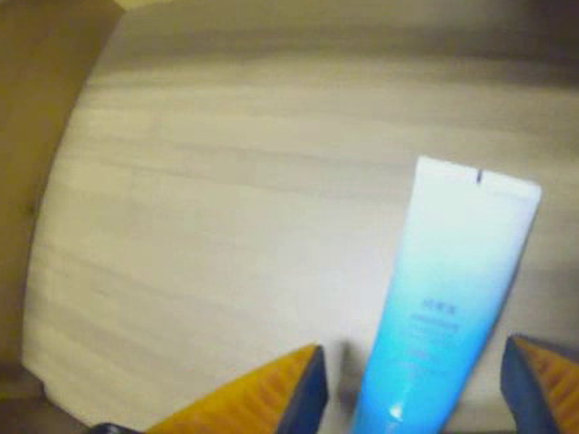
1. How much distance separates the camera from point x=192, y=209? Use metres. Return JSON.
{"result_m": 0.212}
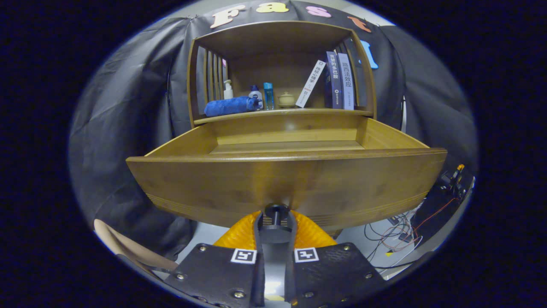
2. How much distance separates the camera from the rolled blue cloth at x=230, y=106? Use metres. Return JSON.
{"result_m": 0.384}
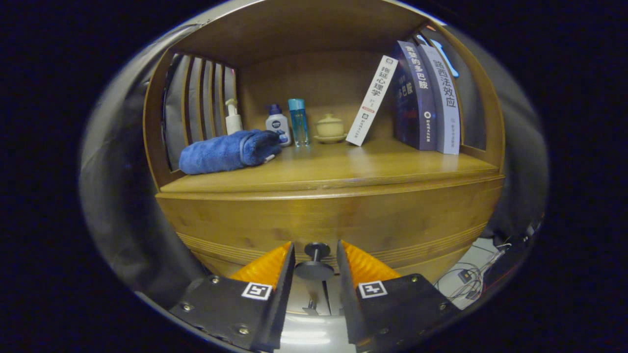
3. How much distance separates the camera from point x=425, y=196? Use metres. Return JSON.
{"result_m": 0.123}
